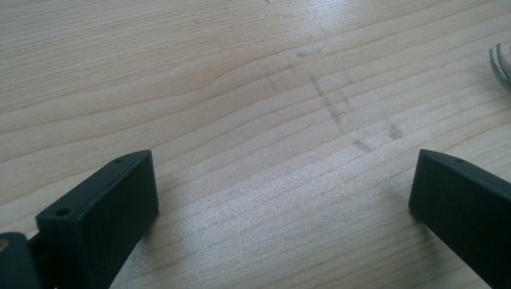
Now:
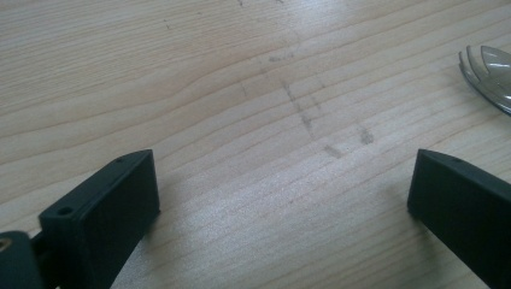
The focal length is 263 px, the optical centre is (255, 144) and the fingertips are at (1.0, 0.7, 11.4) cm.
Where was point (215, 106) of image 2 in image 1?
[244, 99]
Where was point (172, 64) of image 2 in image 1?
[201, 57]
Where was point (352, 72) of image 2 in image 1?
[380, 69]
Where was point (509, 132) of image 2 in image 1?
out of view
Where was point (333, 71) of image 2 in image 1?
[360, 67]
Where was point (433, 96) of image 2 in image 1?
[461, 94]
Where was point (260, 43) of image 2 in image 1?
[288, 39]
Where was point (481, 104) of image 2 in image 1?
out of view
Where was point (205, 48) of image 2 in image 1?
[233, 42]
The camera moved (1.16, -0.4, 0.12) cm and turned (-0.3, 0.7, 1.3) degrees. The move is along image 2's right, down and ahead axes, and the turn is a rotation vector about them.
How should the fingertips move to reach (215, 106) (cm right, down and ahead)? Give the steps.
Match in image 1: (244, 99)
Lens distortion: small
Corrected for the turn = (244, 99) rotated by (0.3, -0.7, -1.3) degrees = (240, 98)
Parallax in x = 240 - 215 = 25 px
Pixels from centre = 240 - 255 = -15 px
Depth = (focal length * move right - pixels from centre * move ahead) / parallax = (263 * 1.16 - (-15) * 0.12) / 25 = (305.08 - (-1.8)) / 25 = 306.88 / 25 = 12.3 cm
Right of the camera = (x - centre x) * depth / focal length = (215 - 255) * 12.3 / 263 = -1.9 cm
Down from the camera = (y - centre y) * depth / focal length = (106 - 144) * 12.3 / 263 = -1.8 cm
From the fingertips = (right, down, depth) - fingertips = (-1.9, -1.8, 12.3) - (1.0, 0.7, 11.4) = (-2.9, -2.5, 0.9) cm
Would closing now pinch that exact spot? no
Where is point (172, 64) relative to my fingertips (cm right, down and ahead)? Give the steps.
Match in image 1: (201, 57)
Lens distortion: small
Corrected for the turn = (201, 57) rotated by (0.3, -0.7, -1.3) degrees = (196, 57)
Parallax in x = 196 - 172 = 24 px
Pixels from centre = 196 - 255 = -59 px
Depth = (focal length * move right - pixels from centre * move ahead) / parallax = (263 * 1.16 - (-59) * 0.12) / 24 = (305.08 - (-7.08)) / 24 = 312.16 / 24 = 13.0 cm
Right of the camera = (x - centre x) * depth / focal length = (172 - 255) * 13.0 / 263 = -4.1 cm
Down from the camera = (y - centre y) * depth / focal length = (64 - 144) * 13.0 / 263 = -4.0 cm
From the fingertips = (right, down, depth) - fingertips = (-4.1, -4.0, 13.0) - (1.0, 0.7, 11.4) = (-5.1, -4.7, 1.6) cm
Would closing now pinch that exact spot? no
